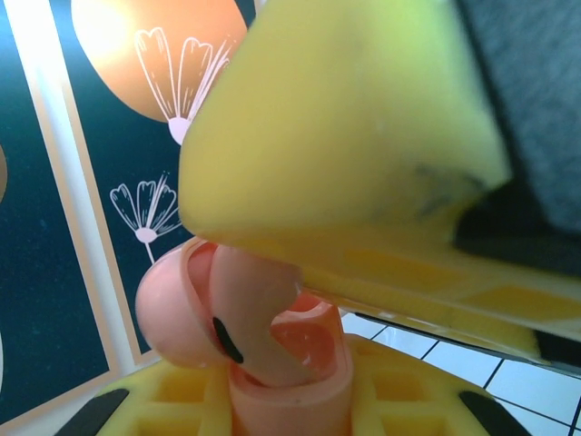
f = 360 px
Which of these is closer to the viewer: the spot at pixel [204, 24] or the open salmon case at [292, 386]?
the open salmon case at [292, 386]

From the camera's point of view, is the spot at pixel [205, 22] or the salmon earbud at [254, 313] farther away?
the spot at pixel [205, 22]

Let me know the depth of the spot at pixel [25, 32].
around 15.6 inches

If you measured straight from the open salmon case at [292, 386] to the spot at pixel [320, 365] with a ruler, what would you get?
around 0.3 inches

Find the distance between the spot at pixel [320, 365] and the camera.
around 2.5 inches

